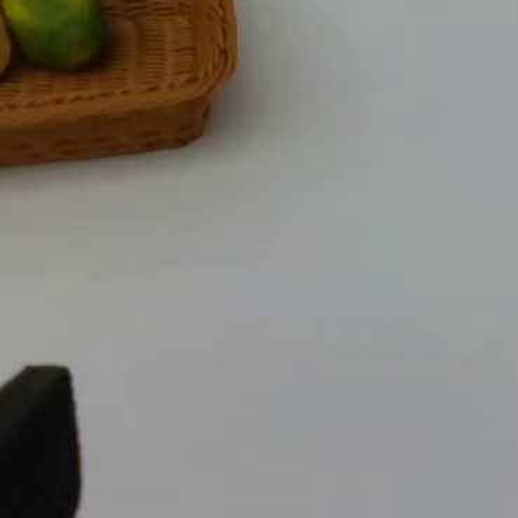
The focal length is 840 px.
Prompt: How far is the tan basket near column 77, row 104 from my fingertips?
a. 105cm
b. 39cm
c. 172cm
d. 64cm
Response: b.

